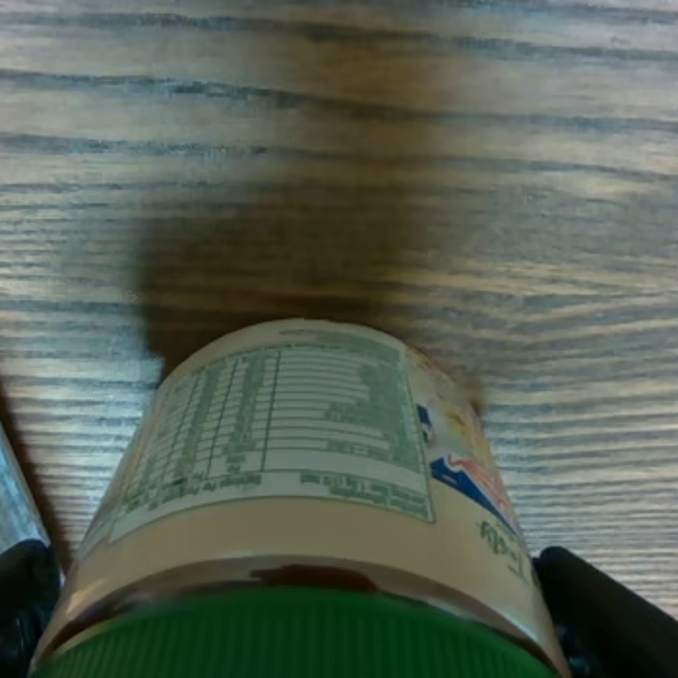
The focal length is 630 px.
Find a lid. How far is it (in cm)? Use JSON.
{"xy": [279, 642], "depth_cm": 5.7}
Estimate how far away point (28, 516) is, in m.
0.130
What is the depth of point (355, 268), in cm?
10.9
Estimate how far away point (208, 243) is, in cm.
10.8
